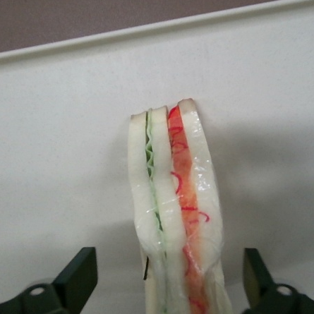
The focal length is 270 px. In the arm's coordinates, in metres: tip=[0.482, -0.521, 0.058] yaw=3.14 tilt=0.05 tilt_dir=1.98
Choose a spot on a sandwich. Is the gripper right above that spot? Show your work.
Sandwich: at (177, 206)
Where the gripper would land: (172, 254)
Gap right in the picture: about 0.004 m
Gap up in the picture: about 0.035 m
Picture right, in the arm's axes = (cos(yaw), sin(yaw)) = (cos(3.14), sin(3.14)) = (-1.000, 0.002)
Picture up, in the arm's axes = (-sin(yaw), cos(yaw)) = (-0.002, -1.000)
Move = gap right * picture right + gap up * picture up = 0.004 * (-1.000, 0.002) + 0.035 * (-0.002, -1.000) = (-0.004, -0.035) m
New position = tip + move = (0.482, -0.521) + (-0.004, -0.035) = (0.478, -0.556) m
Length of the move = sqrt((-0.004)^2 + (-0.035)^2) = 0.035 m
Lined up (within 0.02 m)? 0.035 >= 0.02, so no
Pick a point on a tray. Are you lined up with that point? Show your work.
Tray: at (303, 135)
Where the gripper would land: (172, 254)
Gap right in the picture: about 0.097 m
Gap up in the picture: about 0.065 m
Picture right, in the arm's axes = (cos(yaw), sin(yaw)) = (cos(3.14), sin(3.14)) = (-1.000, 0.002)
Picture up, in the arm's axes = (-sin(yaw), cos(yaw)) = (-0.002, -1.000)
Move = gap right * picture right + gap up * picture up = 0.097 * (-1.000, 0.002) + 0.065 * (-0.002, -1.000) = (-0.097, -0.065) m
New position = tip + move = (0.482, -0.521) + (-0.097, -0.065) = (0.385, -0.586) m
Length of the move = sqrt((-0.097)^2 + (-0.065)^2) = 0.117 m
Lined up (within 0.02 m)? 0.117 >= 0.02, so no
